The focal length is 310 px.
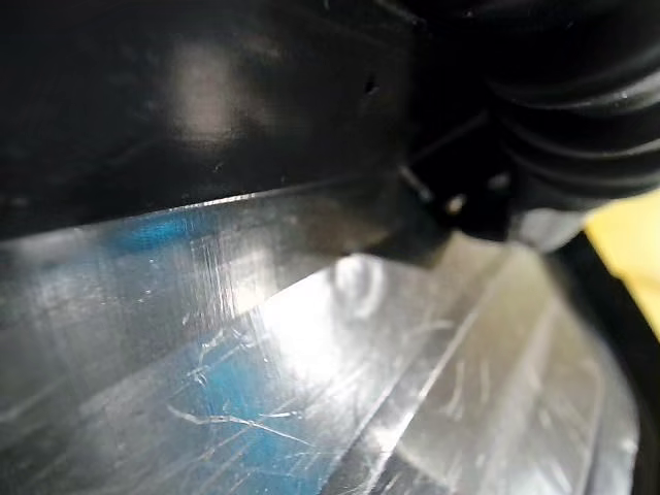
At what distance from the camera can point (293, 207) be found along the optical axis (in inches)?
2.95

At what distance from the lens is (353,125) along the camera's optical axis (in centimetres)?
7.4

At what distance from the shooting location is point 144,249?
0.173ft

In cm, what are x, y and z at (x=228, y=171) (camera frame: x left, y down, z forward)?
(2.2, -1.7, 6.0)

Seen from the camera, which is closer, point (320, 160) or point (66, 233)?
point (66, 233)

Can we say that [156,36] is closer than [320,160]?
Yes

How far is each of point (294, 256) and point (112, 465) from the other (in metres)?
0.05

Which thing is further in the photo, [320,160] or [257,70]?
[320,160]

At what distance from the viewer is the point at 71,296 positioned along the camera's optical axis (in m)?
0.04

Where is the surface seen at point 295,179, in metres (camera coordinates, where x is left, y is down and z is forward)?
(0.011, -0.019, 0.073)

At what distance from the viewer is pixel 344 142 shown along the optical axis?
0.250 ft

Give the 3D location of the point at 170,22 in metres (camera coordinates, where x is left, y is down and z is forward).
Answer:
(0.023, -0.032, 0.041)

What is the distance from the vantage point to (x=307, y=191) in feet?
0.26

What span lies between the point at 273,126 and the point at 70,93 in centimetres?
3.1

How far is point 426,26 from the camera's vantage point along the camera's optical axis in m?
0.06

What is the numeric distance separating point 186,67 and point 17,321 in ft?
0.14

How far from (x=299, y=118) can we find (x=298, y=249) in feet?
0.10

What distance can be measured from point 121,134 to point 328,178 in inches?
1.82

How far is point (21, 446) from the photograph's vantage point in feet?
0.12

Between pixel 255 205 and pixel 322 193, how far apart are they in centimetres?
2.0

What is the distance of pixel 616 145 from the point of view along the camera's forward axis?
63 mm
